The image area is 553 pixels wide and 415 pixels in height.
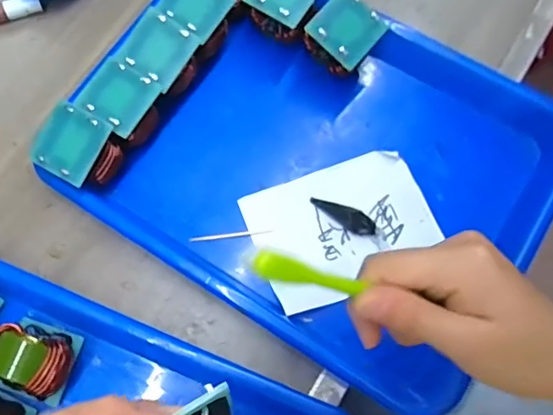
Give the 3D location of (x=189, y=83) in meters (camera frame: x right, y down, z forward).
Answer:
(-0.069, -0.095, 0.390)

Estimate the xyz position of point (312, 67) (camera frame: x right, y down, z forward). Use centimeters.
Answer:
(2.6, -11.0, 41.3)

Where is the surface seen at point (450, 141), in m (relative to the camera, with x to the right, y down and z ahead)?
(0.129, -0.048, 0.398)

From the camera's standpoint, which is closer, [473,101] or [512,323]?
[512,323]

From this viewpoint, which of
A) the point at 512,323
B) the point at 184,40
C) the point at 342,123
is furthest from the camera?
the point at 342,123

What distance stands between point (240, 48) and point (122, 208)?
0.532ft

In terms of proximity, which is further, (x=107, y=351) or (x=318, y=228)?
(x=318, y=228)

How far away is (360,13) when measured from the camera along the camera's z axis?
1.254 feet

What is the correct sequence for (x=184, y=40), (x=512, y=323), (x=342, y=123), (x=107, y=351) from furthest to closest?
(x=342, y=123) → (x=184, y=40) → (x=107, y=351) → (x=512, y=323)

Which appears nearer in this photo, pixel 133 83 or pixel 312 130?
pixel 133 83

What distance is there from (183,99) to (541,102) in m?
0.263

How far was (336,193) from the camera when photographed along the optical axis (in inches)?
14.81

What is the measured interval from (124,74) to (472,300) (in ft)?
0.872

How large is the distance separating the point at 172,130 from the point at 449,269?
24.5 centimetres

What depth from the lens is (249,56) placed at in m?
0.412

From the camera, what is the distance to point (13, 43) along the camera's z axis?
16.19 inches

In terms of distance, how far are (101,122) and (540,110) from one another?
1.029 ft

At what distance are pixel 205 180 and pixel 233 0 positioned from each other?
0.441ft

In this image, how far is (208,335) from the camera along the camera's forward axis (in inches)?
13.41

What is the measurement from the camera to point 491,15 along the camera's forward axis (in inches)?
17.95

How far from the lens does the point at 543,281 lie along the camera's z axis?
170.3 cm

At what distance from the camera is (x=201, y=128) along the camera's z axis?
0.396 metres

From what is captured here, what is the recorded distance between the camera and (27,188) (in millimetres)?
370
